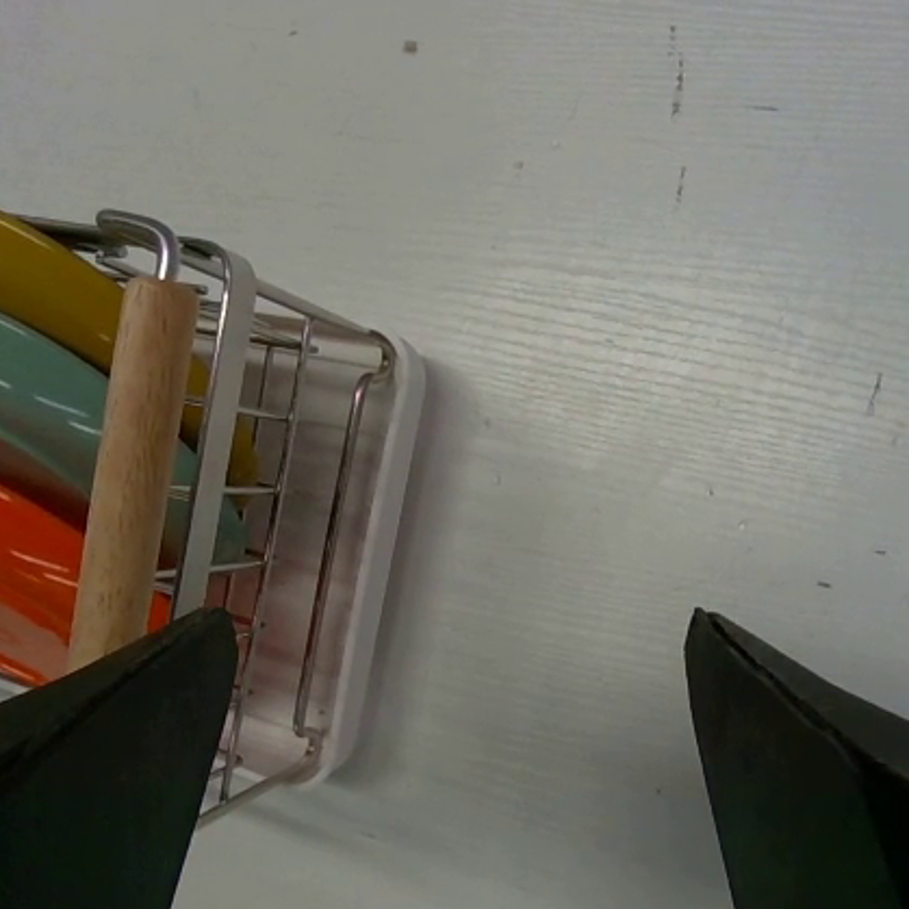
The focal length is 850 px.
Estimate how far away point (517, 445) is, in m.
0.33
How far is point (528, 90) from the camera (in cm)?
32.9
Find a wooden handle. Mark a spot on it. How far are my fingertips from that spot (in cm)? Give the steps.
Where the fingertips would meet: at (459, 628), depth ≈ 14.9 cm
Wooden handle: at (155, 319), depth ≈ 17.1 cm
Ahead = object depth - fingertip depth = 17.1 - 14.9 = 2.2 cm
Right of the fingertips ≈ -6.3 cm
Down from the fingertips ≈ -6.0 cm
Straight-line distance = √(ahead² + right² + down²) = √(2.2² + (-6.3)² + (-6.0)²) = 9.0 cm
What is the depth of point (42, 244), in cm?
21.9
